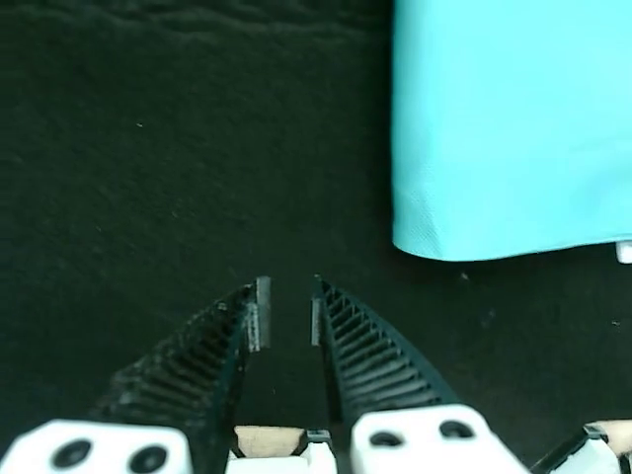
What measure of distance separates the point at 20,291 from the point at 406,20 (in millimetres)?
202

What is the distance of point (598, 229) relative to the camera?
190 mm

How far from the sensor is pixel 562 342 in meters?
0.218

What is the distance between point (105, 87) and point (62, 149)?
0.032 m

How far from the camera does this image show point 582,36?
0.552 feet

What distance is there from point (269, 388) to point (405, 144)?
135 millimetres

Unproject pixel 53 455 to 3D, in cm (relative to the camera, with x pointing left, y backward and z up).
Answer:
(3.8, -6.9, -3.5)

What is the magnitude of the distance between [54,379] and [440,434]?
0.207 metres

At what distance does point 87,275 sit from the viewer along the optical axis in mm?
205

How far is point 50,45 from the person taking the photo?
17.5 cm

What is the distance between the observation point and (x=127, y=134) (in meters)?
0.186

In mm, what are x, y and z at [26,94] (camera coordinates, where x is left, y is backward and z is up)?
(112, -181, 54)

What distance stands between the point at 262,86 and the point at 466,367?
16.3 cm

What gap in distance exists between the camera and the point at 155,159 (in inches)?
7.44

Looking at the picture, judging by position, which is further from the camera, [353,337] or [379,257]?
[379,257]

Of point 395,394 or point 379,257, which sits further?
point 379,257

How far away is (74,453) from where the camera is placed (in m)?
0.071

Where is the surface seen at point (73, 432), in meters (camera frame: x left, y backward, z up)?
(0.037, -0.073, -0.033)

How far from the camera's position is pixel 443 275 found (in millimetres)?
206

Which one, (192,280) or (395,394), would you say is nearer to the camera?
(395,394)

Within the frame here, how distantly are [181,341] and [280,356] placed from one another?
12.5 cm
